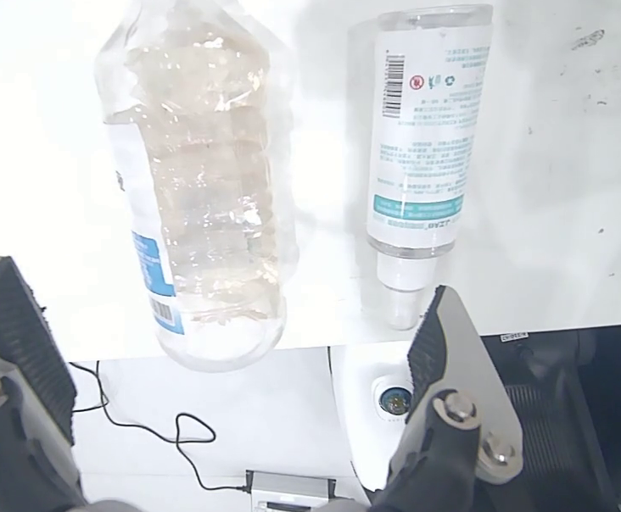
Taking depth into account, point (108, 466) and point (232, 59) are 59.7 inches apart.
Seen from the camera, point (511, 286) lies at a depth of 9.3 inches.
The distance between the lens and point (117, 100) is 5.6 inches.
